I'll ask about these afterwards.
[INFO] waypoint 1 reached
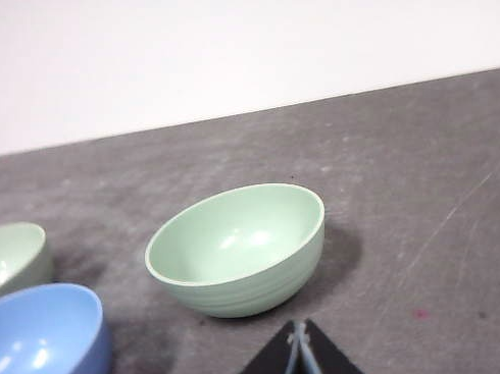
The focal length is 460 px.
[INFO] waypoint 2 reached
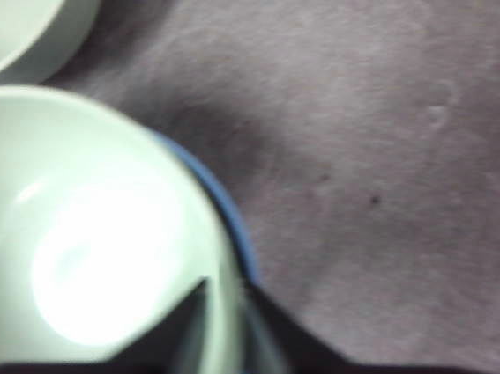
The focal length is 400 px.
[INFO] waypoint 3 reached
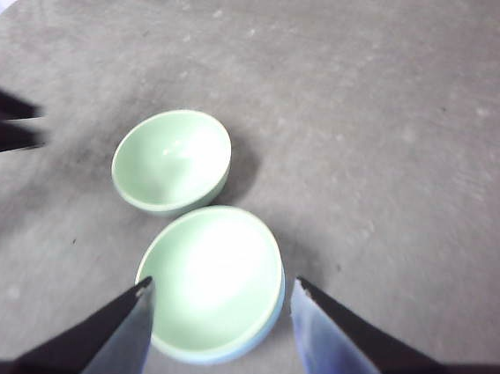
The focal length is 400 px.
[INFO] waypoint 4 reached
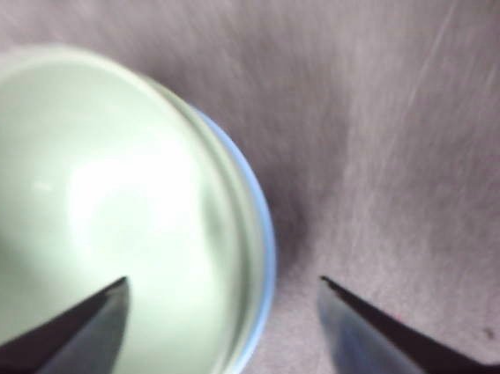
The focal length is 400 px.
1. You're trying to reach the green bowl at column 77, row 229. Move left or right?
Going by the photo, left.
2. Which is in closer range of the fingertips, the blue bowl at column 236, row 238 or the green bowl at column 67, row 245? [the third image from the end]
The answer is the blue bowl.
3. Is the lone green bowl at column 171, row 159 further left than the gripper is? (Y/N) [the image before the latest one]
Y
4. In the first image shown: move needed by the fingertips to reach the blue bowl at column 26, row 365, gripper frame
Move the gripper 198 millimeters left, 131 millimeters down and 165 millimeters forward.
